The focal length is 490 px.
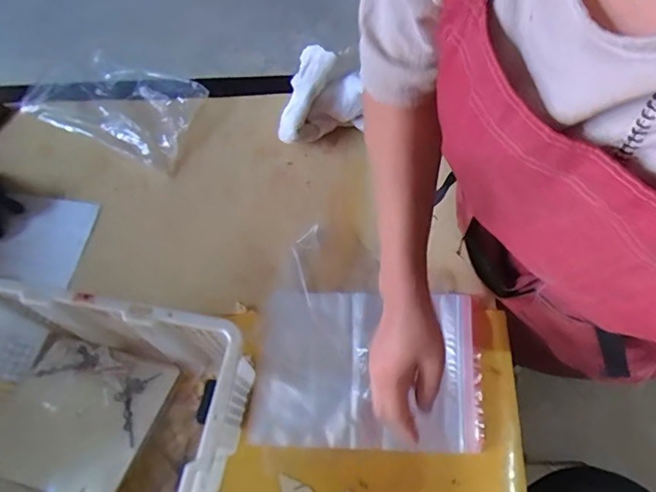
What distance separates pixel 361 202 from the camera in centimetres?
71.8

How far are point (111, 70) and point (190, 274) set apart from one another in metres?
0.43

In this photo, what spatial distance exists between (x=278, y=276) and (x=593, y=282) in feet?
1.58

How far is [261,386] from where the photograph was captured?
25.18 inches

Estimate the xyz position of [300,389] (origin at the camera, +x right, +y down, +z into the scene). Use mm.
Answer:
(-34, 185, 629)

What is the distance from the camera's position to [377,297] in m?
0.68

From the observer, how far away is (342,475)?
581 millimetres

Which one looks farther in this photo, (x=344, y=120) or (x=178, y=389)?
(x=344, y=120)

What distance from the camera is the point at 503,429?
0.60 m

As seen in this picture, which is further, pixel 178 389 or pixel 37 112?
pixel 37 112

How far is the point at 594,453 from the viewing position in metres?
1.13

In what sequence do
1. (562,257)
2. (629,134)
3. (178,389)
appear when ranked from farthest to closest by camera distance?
(178,389), (562,257), (629,134)

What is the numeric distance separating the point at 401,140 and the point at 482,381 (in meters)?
0.35

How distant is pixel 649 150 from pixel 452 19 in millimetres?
134

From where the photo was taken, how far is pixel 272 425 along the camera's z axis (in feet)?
2.03

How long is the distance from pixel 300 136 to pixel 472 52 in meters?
0.49

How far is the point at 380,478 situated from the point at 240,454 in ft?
0.56

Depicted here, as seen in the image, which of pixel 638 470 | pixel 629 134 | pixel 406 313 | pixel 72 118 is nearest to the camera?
pixel 629 134

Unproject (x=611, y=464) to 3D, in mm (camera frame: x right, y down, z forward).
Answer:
(665, 512, 1107)

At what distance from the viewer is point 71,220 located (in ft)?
2.50

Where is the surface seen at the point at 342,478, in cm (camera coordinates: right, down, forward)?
(1.8, 27.9, 58.0)

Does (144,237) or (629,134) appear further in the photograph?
(144,237)

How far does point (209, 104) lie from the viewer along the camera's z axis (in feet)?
2.77
